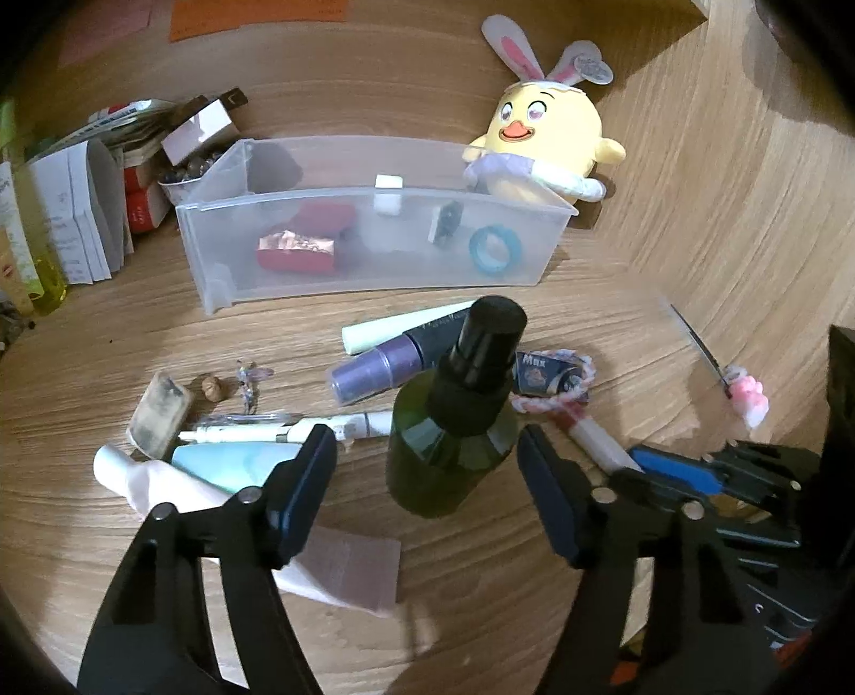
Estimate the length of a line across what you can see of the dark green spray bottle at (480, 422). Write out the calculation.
Physical size ≈ 3.7 cm
Edge pixels: (421, 372), (512, 450)
Apparent size = √((512 − 421)² + (450 − 372)²) = 120 px
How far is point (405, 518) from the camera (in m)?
0.12
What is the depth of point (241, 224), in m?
0.15
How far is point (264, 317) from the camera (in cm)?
18.9
